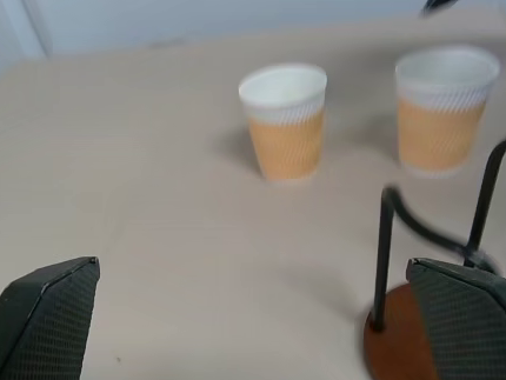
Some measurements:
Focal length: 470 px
Query: How long is it, the cup near [280, 132], in centimeters? Return JSON.
Result: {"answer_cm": 9.8}
Query: Grasp planning: width of the cup near [280, 132], in centimeters? Return JSON.
Result: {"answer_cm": 6.0}
Query: Camera-to-cup near [280, 132] range, in centimeters? Return JSON.
Result: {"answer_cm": 37.4}
